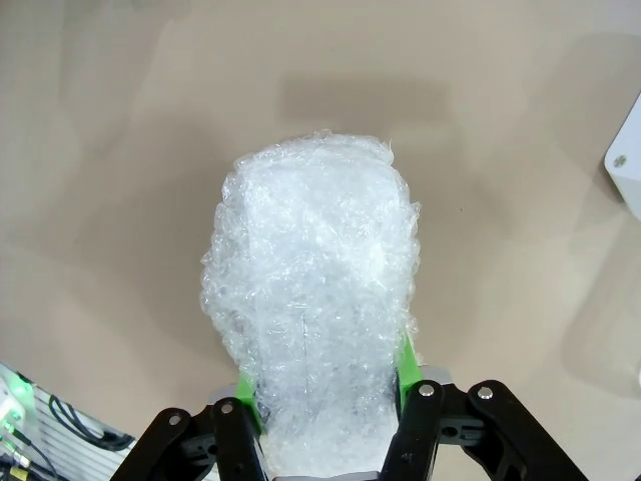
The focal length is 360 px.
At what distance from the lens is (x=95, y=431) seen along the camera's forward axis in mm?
408

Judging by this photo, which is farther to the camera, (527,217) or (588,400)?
(588,400)

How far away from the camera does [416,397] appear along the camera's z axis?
100 millimetres

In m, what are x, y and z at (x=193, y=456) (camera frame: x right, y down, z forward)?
(-0.040, 0.064, 0.094)

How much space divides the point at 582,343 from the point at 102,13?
37.5 centimetres

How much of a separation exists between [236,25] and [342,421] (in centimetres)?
17.7

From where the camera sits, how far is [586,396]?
23.5 cm

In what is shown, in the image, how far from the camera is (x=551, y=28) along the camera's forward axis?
0.147 m

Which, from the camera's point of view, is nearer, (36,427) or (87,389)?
(87,389)

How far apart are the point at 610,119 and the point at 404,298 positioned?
0.608ft

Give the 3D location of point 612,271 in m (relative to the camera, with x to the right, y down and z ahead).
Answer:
(0.201, 0.017, 0.197)

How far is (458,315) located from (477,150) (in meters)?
0.095

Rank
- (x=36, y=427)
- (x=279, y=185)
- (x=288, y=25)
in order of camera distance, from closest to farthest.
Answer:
1. (x=279, y=185)
2. (x=288, y=25)
3. (x=36, y=427)

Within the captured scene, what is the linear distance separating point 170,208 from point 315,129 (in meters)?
0.085

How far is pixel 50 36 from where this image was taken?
0.140m

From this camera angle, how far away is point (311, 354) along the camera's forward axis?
10.8 cm

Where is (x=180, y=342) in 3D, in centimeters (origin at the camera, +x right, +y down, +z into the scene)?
(-8.7, 5.8, 20.5)

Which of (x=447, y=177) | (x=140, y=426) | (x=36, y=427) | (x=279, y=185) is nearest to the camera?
(x=279, y=185)

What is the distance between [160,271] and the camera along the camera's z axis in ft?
0.620

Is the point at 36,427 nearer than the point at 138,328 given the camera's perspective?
No

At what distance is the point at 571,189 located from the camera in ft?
0.585

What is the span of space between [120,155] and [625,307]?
354mm

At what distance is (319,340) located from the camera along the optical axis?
0.351 ft
